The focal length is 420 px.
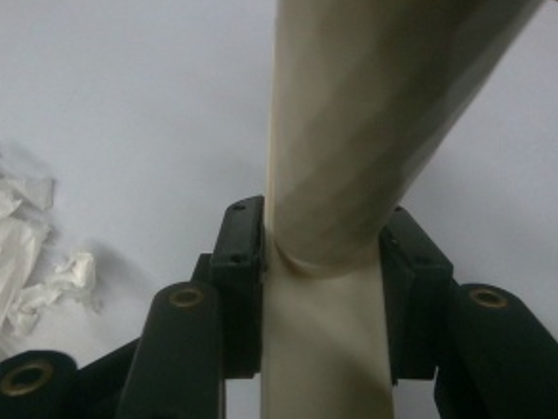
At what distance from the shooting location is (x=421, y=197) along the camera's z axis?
19.6 cm

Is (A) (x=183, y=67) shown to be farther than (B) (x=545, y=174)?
Yes

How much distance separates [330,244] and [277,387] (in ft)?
0.093

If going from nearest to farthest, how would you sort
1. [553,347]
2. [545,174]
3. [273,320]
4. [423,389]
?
[553,347] < [273,320] < [423,389] < [545,174]

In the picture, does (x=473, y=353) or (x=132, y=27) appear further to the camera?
(x=132, y=27)

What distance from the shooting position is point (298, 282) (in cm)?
8.6

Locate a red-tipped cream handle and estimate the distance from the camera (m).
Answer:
[355, 126], 0.050 m

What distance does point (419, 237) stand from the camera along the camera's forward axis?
0.087m

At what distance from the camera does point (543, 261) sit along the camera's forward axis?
18.1cm

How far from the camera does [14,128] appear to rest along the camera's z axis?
223 mm

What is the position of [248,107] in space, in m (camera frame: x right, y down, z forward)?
(-0.016, -0.054, 0.221)

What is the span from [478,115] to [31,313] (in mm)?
235

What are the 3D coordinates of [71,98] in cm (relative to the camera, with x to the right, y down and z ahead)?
(-11.6, -6.2, 22.9)

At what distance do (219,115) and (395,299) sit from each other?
0.164 metres

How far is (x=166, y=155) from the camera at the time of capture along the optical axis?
211 millimetres

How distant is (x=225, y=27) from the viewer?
24.3cm

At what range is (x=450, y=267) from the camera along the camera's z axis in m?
0.075

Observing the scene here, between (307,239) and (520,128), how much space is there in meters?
0.180
